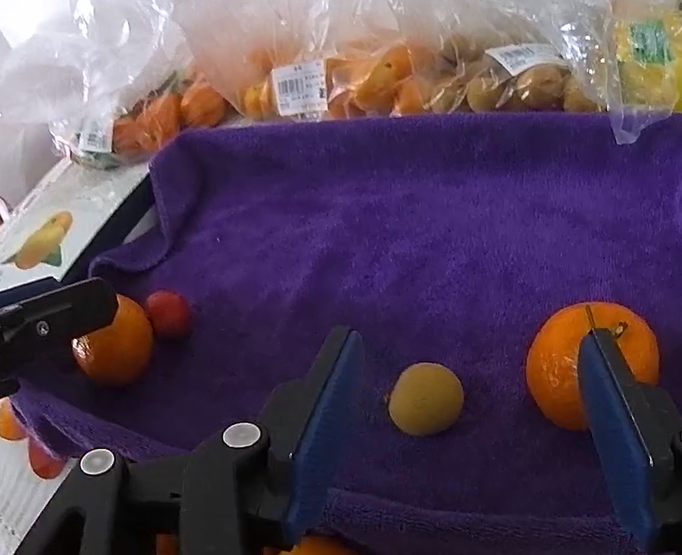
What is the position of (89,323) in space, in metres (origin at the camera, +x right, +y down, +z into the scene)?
(-0.097, 0.020, 0.177)

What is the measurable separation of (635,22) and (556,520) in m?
0.26

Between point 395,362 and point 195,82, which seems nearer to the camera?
point 395,362

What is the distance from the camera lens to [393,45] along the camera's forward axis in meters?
0.31

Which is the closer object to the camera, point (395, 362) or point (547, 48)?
point (395, 362)

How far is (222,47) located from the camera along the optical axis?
31.6 centimetres

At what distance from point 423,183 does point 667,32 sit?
17.2cm

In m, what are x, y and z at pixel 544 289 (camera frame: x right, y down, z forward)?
(0.085, 0.006, 0.200)

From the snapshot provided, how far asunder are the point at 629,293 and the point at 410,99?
7.76 inches

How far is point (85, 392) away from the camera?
233mm

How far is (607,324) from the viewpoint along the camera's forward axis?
0.14m

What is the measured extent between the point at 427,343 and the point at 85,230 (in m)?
0.29

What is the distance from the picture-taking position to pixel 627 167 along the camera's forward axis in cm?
22.2

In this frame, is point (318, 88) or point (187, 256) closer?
point (187, 256)

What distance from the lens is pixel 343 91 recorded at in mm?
330

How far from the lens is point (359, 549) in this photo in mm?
137

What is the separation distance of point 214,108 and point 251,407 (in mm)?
292

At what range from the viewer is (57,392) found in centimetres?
23.3

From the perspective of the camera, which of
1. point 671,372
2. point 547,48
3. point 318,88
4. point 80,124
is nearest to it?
point 671,372

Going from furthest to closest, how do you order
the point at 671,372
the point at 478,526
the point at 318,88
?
the point at 318,88
the point at 671,372
the point at 478,526

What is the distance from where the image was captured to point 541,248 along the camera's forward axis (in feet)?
0.71

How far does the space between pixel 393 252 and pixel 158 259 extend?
0.468 ft

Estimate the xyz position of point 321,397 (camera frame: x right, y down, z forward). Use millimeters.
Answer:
(-4, 22, 93)
